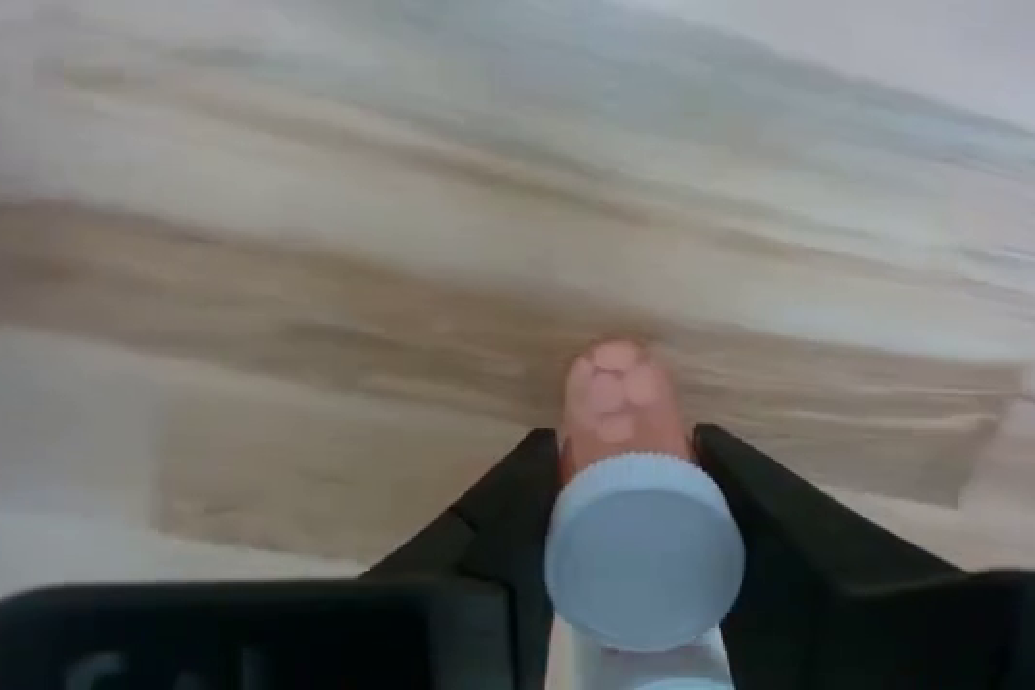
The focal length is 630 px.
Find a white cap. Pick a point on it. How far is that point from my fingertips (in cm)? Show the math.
Where the fingertips would meet: pixel (620, 458), depth ~ 11.0 cm
White cap: pixel (644, 548), depth ~ 7.7 cm
Ahead = object depth - fingertip depth = 7.7 - 11.0 = -3.3 cm
Right of the fingertips ~ 0.0 cm
Down from the fingertips ~ 0.5 cm
Distance = sqrt(ahead**2 + right**2 + down**2) = sqrt((-3.3)**2 + 0.0**2 + 0.5**2) = 3.3 cm
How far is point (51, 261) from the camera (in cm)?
12.1
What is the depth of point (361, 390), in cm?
13.6
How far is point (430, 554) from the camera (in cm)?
6.4
